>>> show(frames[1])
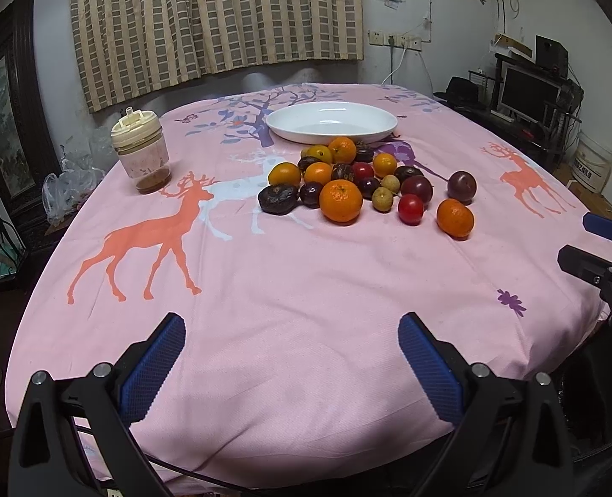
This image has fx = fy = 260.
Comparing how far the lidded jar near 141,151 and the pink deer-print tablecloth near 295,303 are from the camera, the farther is the lidded jar.
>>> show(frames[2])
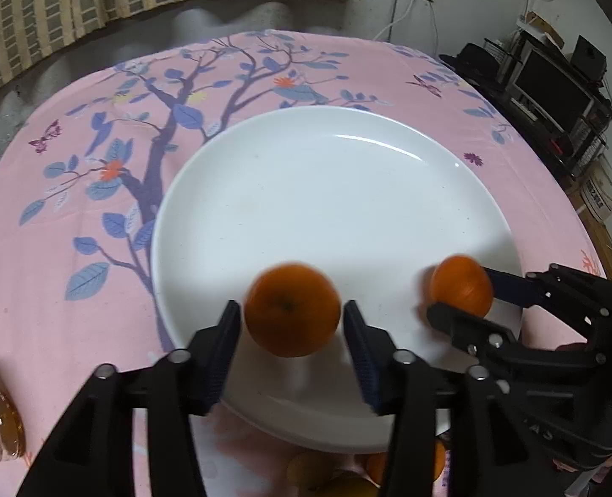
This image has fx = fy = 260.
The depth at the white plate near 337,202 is 19.1 cm.
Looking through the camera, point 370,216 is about 18.9 cm away.
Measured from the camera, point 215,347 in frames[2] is 8.1 cm away.
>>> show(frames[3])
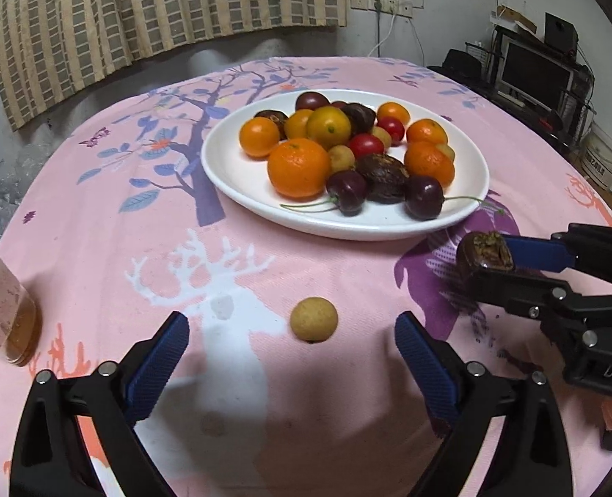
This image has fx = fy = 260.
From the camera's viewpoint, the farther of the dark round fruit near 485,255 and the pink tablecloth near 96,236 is the pink tablecloth.
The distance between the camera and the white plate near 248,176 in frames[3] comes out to 20.6 cm.
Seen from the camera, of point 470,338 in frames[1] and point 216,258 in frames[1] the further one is point 216,258 in frames[1].
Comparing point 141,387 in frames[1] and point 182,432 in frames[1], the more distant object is point 182,432 in frames[1].
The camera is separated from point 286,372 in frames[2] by 12.6 cm.
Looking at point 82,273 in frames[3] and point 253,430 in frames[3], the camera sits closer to point 253,430 in frames[3].
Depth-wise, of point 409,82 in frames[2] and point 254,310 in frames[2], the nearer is point 254,310 in frames[2].
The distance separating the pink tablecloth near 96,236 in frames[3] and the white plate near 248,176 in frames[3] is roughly 14.9 cm.
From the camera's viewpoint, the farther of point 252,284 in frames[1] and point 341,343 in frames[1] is point 252,284 in frames[1].
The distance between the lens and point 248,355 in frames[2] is 12.6 cm.
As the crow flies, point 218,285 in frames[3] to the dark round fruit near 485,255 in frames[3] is 14.9 cm.
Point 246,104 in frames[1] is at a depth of 64.8 cm.
